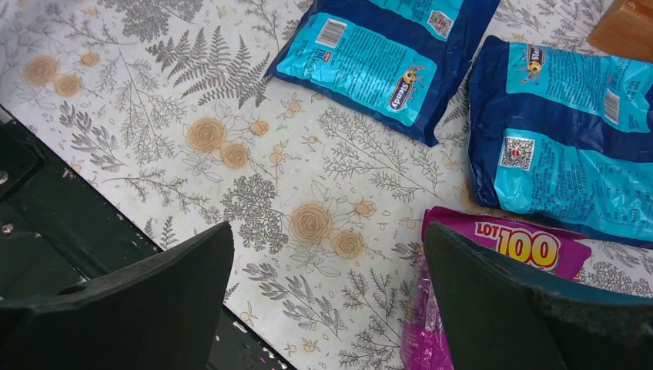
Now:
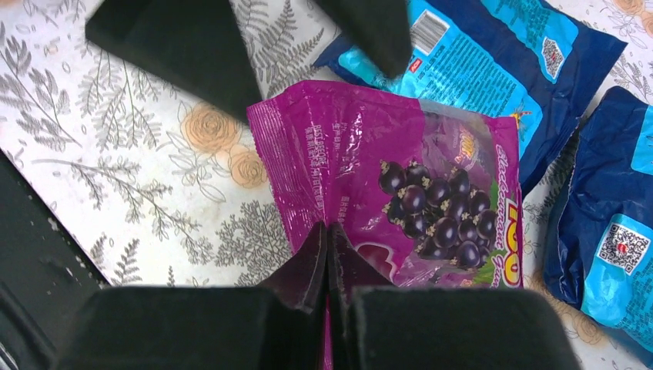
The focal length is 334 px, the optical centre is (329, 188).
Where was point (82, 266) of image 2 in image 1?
[141, 238]
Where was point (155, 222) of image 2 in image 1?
[180, 203]
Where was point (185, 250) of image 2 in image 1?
[202, 216]
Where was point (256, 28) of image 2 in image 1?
[224, 64]
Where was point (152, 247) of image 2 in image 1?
[181, 218]
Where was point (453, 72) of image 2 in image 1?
[354, 53]
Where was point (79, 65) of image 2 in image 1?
[119, 118]
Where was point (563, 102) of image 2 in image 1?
[455, 53]
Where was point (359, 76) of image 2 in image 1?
[294, 75]
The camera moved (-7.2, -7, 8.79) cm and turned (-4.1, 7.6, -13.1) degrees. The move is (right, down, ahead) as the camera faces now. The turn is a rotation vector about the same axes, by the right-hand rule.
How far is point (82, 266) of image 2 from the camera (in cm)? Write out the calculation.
Same point in image 1: (141, 238)
Lens distortion: small
Without the rotation = (141, 238) rotated by (4.1, -7.6, 13.1) degrees = (74, 164)
Disparity in y = 164 - 266 = -102 px
Pixels from centre = 164 - 188 = -24 px
Depth = (focal length × move down - pixels from centre × move ahead) / disparity = (334 × (-7) - (-24) × 8.79) / (-102) = (-2338 - (-210.96)) / (-102) = -2127.04 / (-102) = 20.9 cm
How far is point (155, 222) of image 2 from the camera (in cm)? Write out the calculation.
Same point in image 1: (180, 203)
Lens distortion: small
Without the rotation = (180, 203) rotated by (4.1, -7.6, 13.1) degrees = (126, 137)
Disparity in y = 137 - 222 = -85 px
Pixels from centre = 137 - 188 = -51 px
Depth = (focal length × move down - pixels from centre × move ahead) / disparity = (334 × (-7) - (-51) × 8.79) / (-85) = (-2338 - (-448.29)) / (-85) = -1889.71 / (-85) = 22.2 cm
